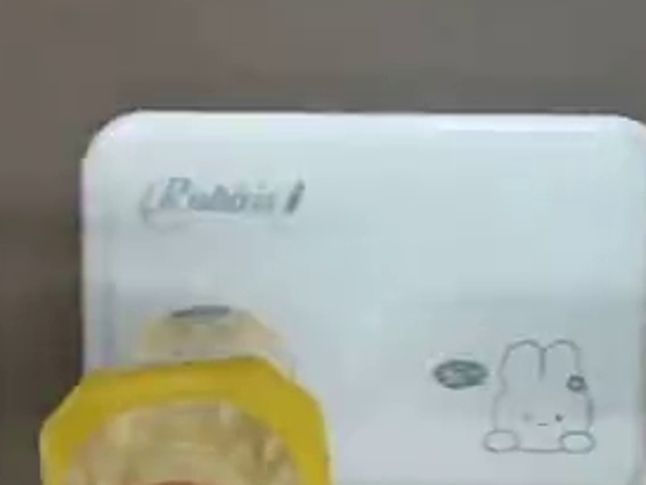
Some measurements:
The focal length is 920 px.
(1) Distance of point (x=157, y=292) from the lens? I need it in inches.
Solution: Maybe 19.3 in.
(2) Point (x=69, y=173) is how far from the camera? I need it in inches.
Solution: Around 18.9 in.
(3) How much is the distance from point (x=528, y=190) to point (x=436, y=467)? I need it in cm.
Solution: Roughly 15.8 cm.
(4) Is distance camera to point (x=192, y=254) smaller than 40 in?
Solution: yes
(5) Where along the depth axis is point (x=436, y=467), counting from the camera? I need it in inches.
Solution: That's 20.1 in.
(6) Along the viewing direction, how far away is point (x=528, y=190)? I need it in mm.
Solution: Its depth is about 492 mm.
